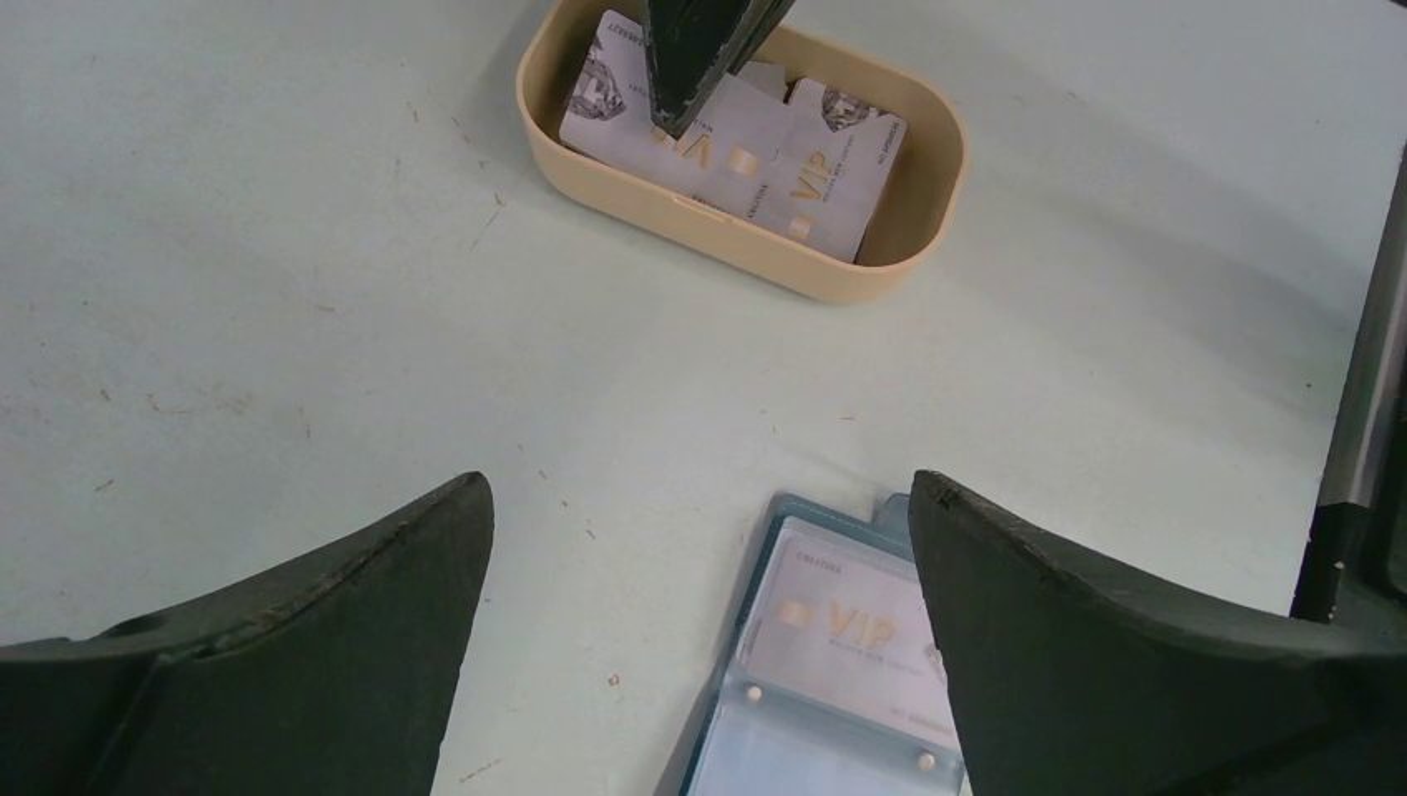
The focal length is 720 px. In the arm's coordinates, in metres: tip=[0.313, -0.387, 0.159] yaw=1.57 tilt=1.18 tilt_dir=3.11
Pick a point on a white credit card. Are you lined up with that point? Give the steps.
White credit card: at (842, 647)
Going straight down, the gripper lands at: (671, 551)
Error right in the image ≈ 0.065 m
Error up in the image ≈ -0.037 m
Image right, in the arm's axes = (cos(yaw), sin(yaw)) = (cos(1.57), sin(1.57)) = (0.001, 1.000)
Image up, in the arm's axes = (-sin(yaw), cos(yaw)) = (-1.000, 0.001)
Move = error right · image right + error up · image up = 0.065 · (0.001, 1.000) + (-0.037) · (-1.000, 0.001) = (0.037, 0.065) m
Goal = tip + move = (0.313, -0.387) + (0.037, 0.065) = (0.350, -0.322) m
Distance to move = √(0.037² + 0.065²) = 0.075 m
Lined up (within 0.02 m)? 0.075 ≥ 0.02, so no
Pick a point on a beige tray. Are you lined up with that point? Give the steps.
Beige tray: at (906, 228)
Going straight down, the gripper lands at: (671, 551)
Error right in the image ≈ 0.101 m
Error up in the image ≈ 0.138 m
Image right, in the arm's axes = (cos(yaw), sin(yaw)) = (cos(1.57), sin(1.57)) = (0.001, 1.000)
Image up, in the arm's axes = (-sin(yaw), cos(yaw)) = (-1.000, 0.001)
Move = error right · image right + error up · image up = 0.101 · (0.001, 1.000) + 0.138 · (-1.000, 0.001) = (-0.138, 0.101) m
Goal = tip + move = (0.313, -0.387) + (-0.138, 0.101) = (0.175, -0.286) m
Distance to move = √((-0.138)² + 0.101²) = 0.171 m
Lined up (within 0.02 m)? 0.171 ≥ 0.02, so no
